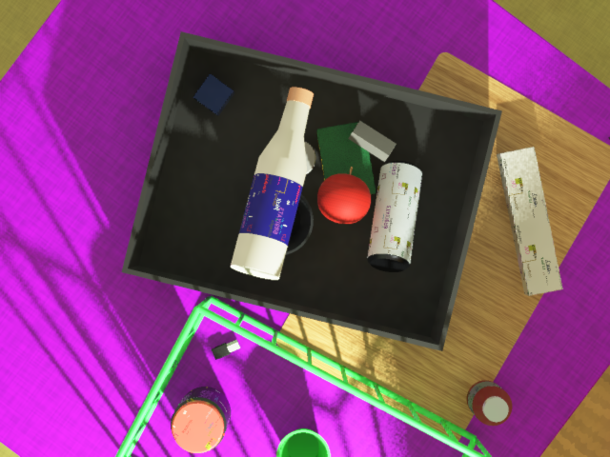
[INFO] the box seen at x=529, y=221 range from camera: 1.82m
[INFO] the bottle seen at x=274, y=193 depth (from camera): 1.70m
[INFO] Euclidean point x=24, y=70–the can seen at x=395, y=216: 0.52m
[INFO] measured depth of point x=550, y=431: 1.86m
[INFO] point x=266, y=163 z-depth: 1.72m
[INFO] the plug seen at x=225, y=349 depth from viewpoint: 1.85m
[INFO] the can seen at x=395, y=216 z-depth: 1.77m
[INFO] point x=567, y=110 z-depth: 1.86m
